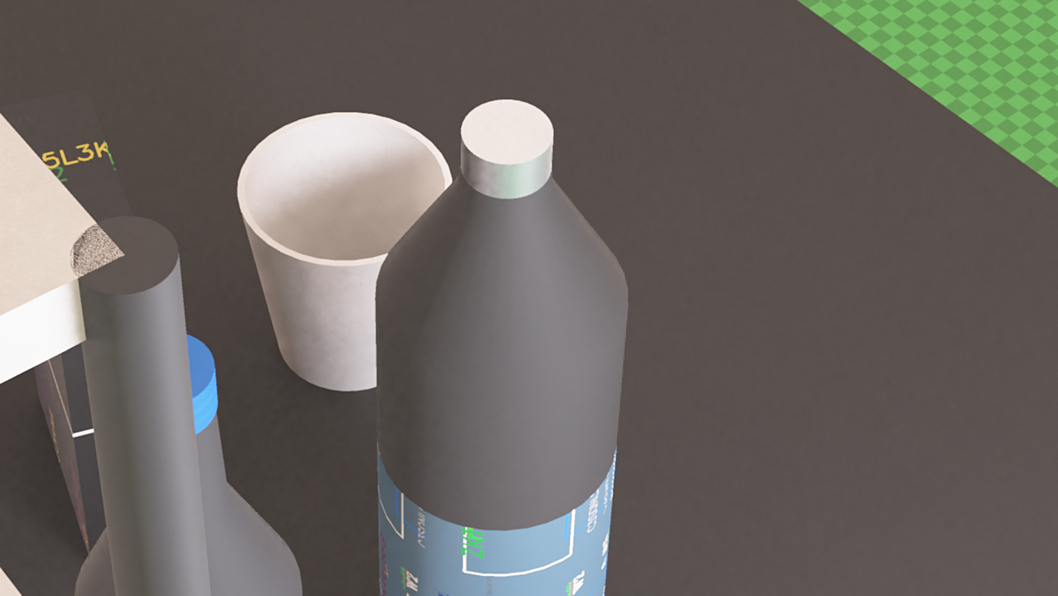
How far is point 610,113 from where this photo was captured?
135.9 centimetres

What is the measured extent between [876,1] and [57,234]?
2155mm

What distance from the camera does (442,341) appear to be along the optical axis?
3.062 ft

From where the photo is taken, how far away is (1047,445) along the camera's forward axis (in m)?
1.226

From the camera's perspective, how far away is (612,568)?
1174 millimetres

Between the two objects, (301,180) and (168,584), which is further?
(301,180)

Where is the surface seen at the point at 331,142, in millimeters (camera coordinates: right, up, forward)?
(-87, 68, 1221)

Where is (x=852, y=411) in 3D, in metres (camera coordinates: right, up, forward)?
(0.144, -0.050, 1.236)

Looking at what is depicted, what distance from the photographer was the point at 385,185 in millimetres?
1233

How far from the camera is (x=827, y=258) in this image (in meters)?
1.298

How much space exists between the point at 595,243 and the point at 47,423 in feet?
1.180

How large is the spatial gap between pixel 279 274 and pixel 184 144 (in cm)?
18.2

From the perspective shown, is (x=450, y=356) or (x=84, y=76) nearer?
(x=450, y=356)

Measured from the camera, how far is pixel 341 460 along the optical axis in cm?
120.9

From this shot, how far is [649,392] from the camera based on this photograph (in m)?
1.240

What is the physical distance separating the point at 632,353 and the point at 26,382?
0.271 metres

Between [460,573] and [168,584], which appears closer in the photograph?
[168,584]
